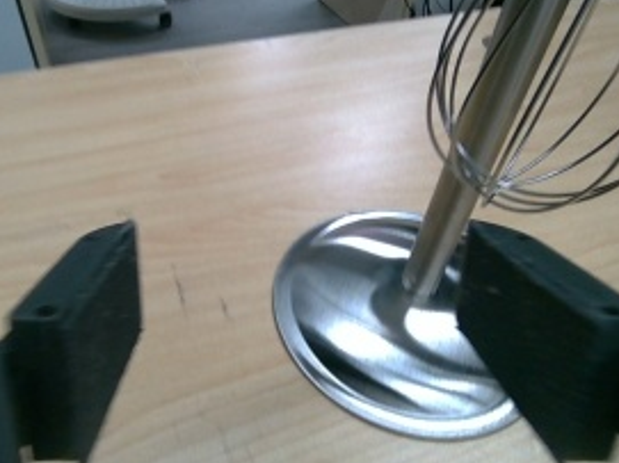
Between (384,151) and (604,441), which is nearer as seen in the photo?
(604,441)

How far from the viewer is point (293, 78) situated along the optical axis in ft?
1.462

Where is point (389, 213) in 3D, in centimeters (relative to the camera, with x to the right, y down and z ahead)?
(5.0, -1.2, 32.6)

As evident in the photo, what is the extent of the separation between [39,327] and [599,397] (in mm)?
76

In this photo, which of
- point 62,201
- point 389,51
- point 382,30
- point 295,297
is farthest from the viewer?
point 382,30

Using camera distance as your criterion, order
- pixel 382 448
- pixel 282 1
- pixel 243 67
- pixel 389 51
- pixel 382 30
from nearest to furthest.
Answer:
pixel 382 448 < pixel 243 67 < pixel 389 51 < pixel 382 30 < pixel 282 1

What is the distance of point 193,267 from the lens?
0.923ft

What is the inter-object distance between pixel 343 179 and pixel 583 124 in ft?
0.741

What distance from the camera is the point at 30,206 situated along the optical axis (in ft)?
0.980

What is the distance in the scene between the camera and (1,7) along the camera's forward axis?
3.622 feet

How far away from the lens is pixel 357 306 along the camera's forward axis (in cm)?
26.9

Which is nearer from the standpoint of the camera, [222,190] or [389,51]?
[222,190]

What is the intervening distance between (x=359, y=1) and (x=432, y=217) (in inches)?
71.24

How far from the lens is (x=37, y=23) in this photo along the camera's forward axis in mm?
1177

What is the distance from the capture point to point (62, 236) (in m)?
0.285

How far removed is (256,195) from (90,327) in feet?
0.859

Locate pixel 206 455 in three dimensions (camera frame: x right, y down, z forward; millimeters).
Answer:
(-45, 97, 211)

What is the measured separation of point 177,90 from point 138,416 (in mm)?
284

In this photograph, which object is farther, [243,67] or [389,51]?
[389,51]

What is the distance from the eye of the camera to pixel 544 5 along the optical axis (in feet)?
0.532

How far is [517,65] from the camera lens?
17.6 cm

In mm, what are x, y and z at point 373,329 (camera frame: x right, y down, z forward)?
(32, 50, 261)

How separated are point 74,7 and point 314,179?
65.40 inches
